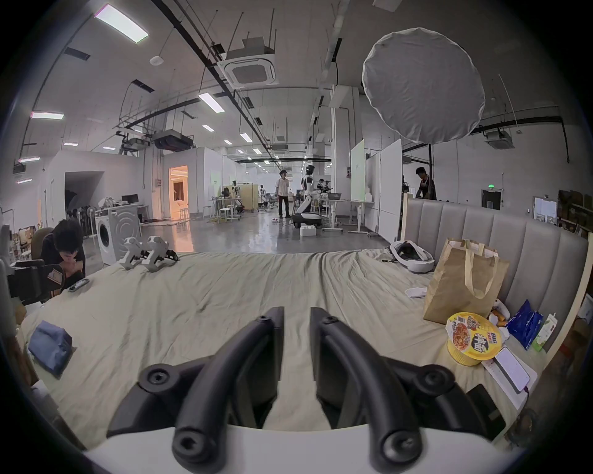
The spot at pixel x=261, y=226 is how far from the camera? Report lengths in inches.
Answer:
Close to 183.7 in.
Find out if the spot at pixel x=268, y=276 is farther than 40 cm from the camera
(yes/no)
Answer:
Yes.
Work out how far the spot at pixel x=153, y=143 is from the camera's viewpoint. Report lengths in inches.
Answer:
I'd estimate 194.3 in.
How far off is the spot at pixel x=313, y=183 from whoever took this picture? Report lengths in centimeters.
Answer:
409.2 cm from the camera.
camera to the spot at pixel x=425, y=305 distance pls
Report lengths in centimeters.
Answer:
It's about 42.3 cm away.
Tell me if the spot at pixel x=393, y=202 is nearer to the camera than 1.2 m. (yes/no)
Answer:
No.
